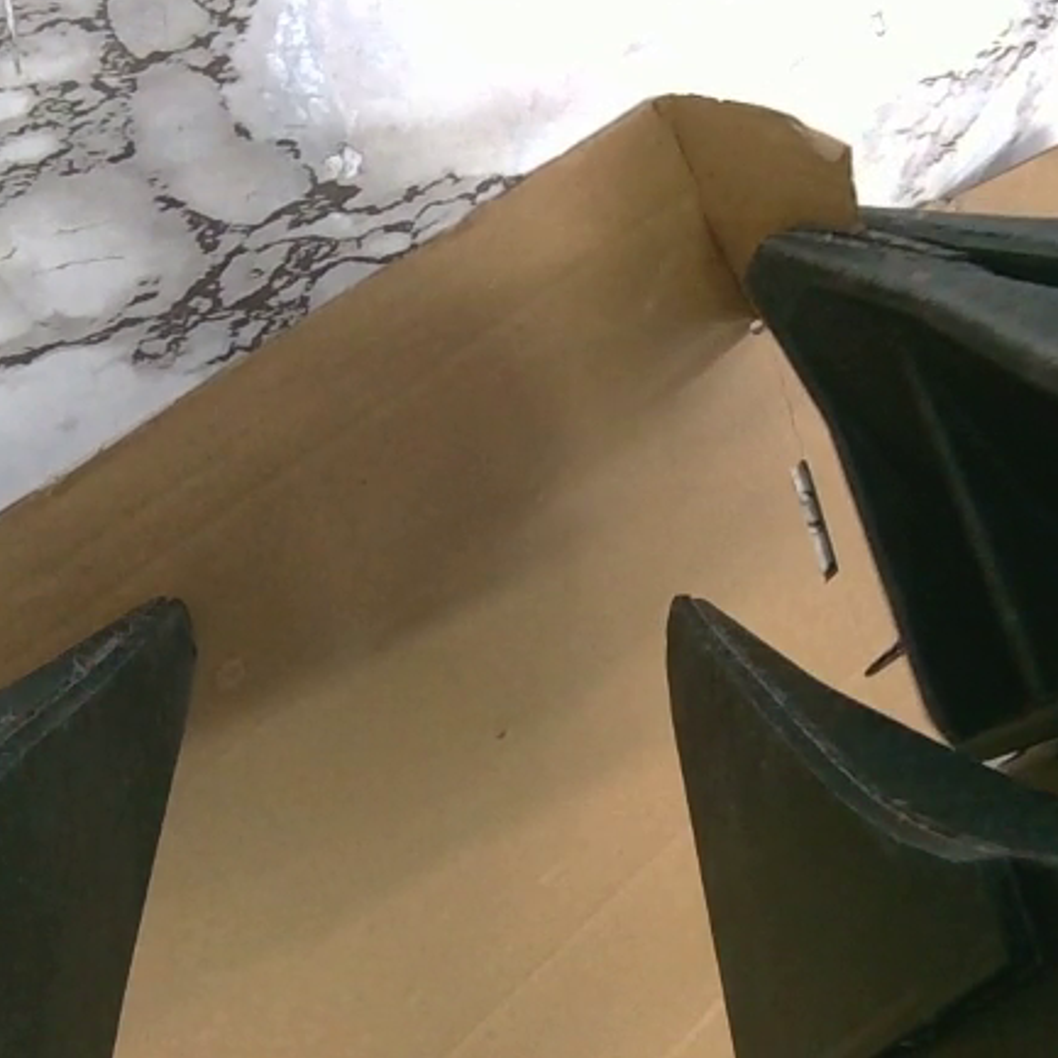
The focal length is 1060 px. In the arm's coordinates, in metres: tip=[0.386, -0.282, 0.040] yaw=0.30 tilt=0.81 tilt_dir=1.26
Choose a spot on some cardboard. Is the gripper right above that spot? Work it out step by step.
Cardboard: at (426, 504)
Where the gripper would land: (356, 577)
Error right in the picture: about 0.012 m
Error up in the picture: about 0.010 m
Picture right, in the arm's axes = (cos(yaw), sin(yaw)) = (cos(0.30), sin(0.30)) = (0.955, 0.296)
Picture up, in the arm's axes = (-sin(yaw), cos(yaw)) = (-0.296, 0.955)
Move = error right * picture right + error up * picture up = 0.012 * (0.955, 0.296) + 0.010 * (-0.296, 0.955) = (0.009, 0.013) m
New position = tip + move = (0.386, -0.282) + (0.009, 0.013) = (0.395, -0.269) m
Distance to move = sqrt(0.009^2 + 0.013^2) = 0.016 m
Lined up (within 0.02 m)? 0.016 < 0.02, so yes
